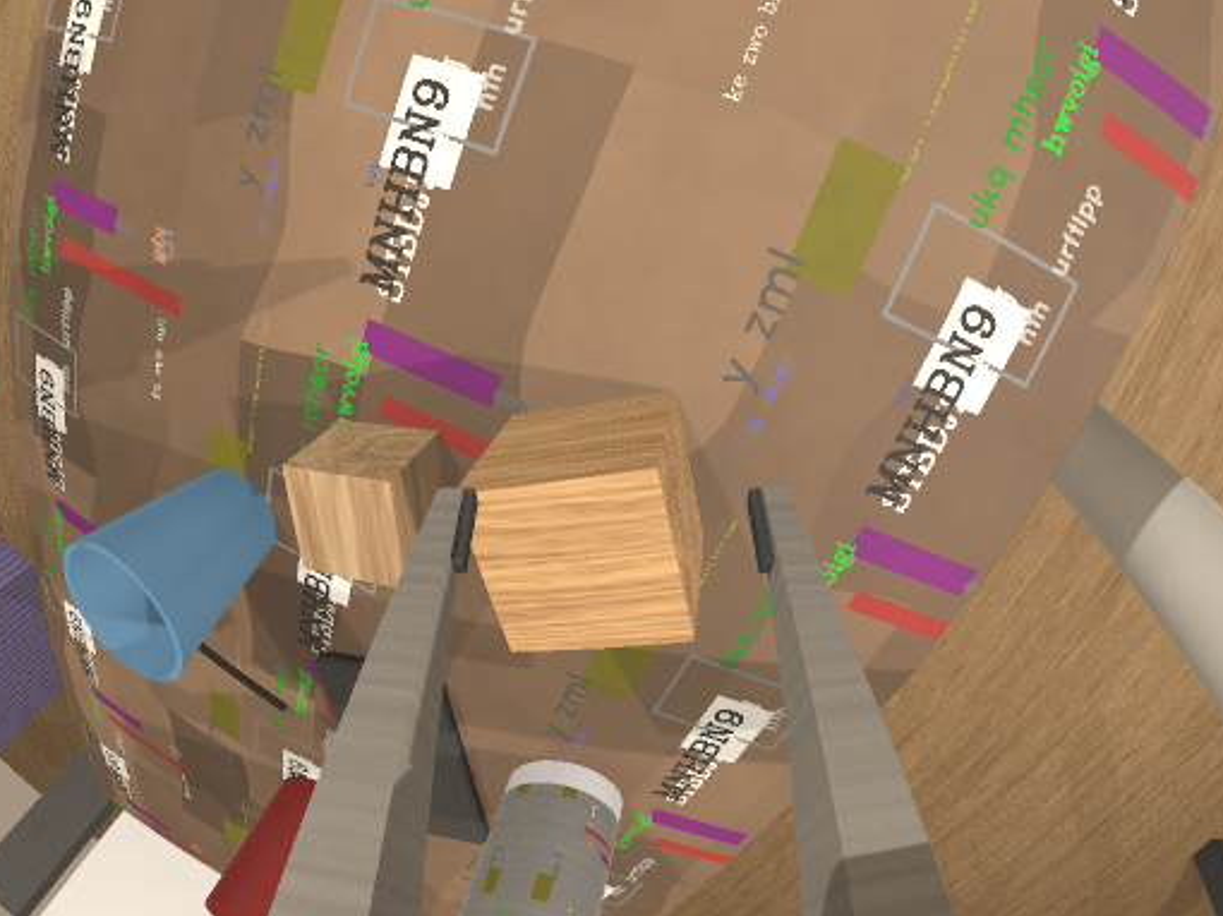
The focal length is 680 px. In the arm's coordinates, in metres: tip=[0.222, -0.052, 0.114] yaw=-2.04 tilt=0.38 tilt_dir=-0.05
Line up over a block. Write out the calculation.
Block: at (363, 497)
Where the gripper would land: (667, 326)
Offset right in the image ~ -0.096 m
Offset up in the image ~ -0.050 m
Image right, in the arm's axes = (cos(yaw), sin(yaw)) = (cos(-2.04), sin(-2.04)) = (-0.452, -0.892)
Image up, in the arm's axes = (-sin(yaw), cos(yaw)) = (0.892, -0.452)
Move = offset right * image right + offset up * image up = -0.096 * (-0.452, -0.892) + (-0.050) * (0.892, -0.452) = (-0.001, 0.108) m
New position = tip + move = (0.222, -0.052) + (-0.001, 0.108) = (0.221, 0.056) m
Length of the move = sqrt((-0.001)**2 + 0.108**2) = 0.108 m
Lined up to begin with (within 0.02 m)? 0.108 >= 0.02, so no
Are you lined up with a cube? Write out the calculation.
Cube: at (591, 526)
Where the gripper would land: (667, 326)
Offset right in the image ~ -0.015 m
Offset up in the image ~ -0.041 m
Image right, in the arm's axes = (cos(yaw), sin(yaw)) = (cos(-2.04), sin(-2.04)) = (-0.452, -0.892)
Image up, in the arm's axes = (-sin(yaw), cos(yaw)) = (0.892, -0.452)
Move = offset right * image right + offset up * image up = -0.015 * (-0.452, -0.892) + (-0.041) * (0.892, -0.452) = (-0.030, 0.032) m
New position = tip + move = (0.222, -0.052) + (-0.030, 0.032) = (0.192, -0.020) m
Length of the move = sqrt((-0.030)**2 + 0.032**2) = 0.044 m
Lined up (within 0.02 m)? 0.044 >= 0.02, so no
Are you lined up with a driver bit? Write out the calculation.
Driver bit: at (243, 679)
Where the gripper would land: (667, 326)
Offset right in the image ~ -0.234 m
Offset up in the image ~ -0.214 m
Image right, in the arm's axes = (cos(yaw), sin(yaw)) = (cos(-2.04), sin(-2.04)) = (-0.452, -0.892)
Image up, in the arm's axes = (-sin(yaw), cos(yaw)) = (0.892, -0.452)
Move = offset right * image right + offset up * image up = -0.234 * (-0.452, -0.892) + (-0.214) * (0.892, -0.452) = (-0.085, 0.305) m
New position = tip + move = (0.222, -0.052) + (-0.085, 0.305) = (0.137, 0.253) m
Length of the move = sqrt((-0.085)**2 + 0.305**2) = 0.317 m
Lined up (within 0.02 m)? 0.317 >= 0.02, so no
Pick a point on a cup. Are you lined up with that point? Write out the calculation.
Cup: at (173, 564)
Where the gripper would land: (667, 326)
Offset right in the image ~ -0.175 m
Offset up in the image ~ -0.077 m
Image right, in the arm's axes = (cos(yaw), sin(yaw)) = (cos(-2.04), sin(-2.04)) = (-0.452, -0.892)
Image up, in the arm's axes = (-sin(yaw), cos(yaw)) = (0.892, -0.452)
Move = offset right * image right + offset up * image up = -0.175 * (-0.452, -0.892) + (-0.077) * (0.892, -0.452) = (0.010, 0.191) m
New position = tip + move = (0.222, -0.052) + (0.010, 0.191) = (0.232, 0.139) m
Length of the move = sqrt(0.010**2 + 0.191**2) = 0.191 m
Lined up (within 0.02 m)? 0.191 >= 0.02, so no
